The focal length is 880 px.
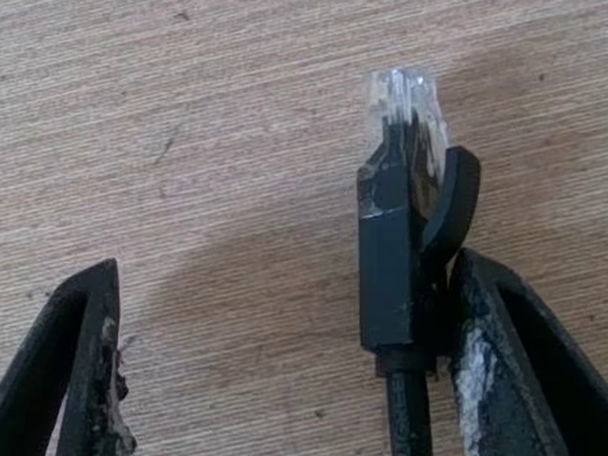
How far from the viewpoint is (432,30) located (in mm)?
148

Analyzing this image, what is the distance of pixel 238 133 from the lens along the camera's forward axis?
143mm

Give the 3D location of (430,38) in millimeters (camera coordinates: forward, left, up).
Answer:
(147, -19, 30)

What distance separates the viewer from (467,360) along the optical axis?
0.121 meters

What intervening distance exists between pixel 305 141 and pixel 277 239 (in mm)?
17

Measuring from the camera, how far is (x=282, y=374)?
132 millimetres

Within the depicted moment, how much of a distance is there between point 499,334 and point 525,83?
0.052m

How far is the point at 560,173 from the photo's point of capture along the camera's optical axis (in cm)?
14.2

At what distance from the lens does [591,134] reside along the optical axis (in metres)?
0.144

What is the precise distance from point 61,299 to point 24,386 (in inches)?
0.66

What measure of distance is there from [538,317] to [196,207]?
0.056m

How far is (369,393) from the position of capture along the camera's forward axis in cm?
13.1

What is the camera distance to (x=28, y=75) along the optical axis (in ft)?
0.484

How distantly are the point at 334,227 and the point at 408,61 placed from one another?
0.030 meters

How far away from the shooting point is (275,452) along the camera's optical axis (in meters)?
0.129

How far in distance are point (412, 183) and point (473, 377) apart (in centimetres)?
3.0

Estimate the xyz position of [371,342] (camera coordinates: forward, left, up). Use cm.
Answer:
(12.8, -0.9, -1.7)

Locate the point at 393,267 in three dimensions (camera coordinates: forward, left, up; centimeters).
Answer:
(12.8, -1.2, -0.6)
